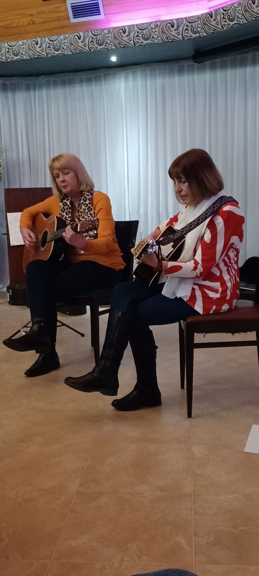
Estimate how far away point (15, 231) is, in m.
4.28
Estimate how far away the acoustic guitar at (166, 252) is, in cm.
220.3
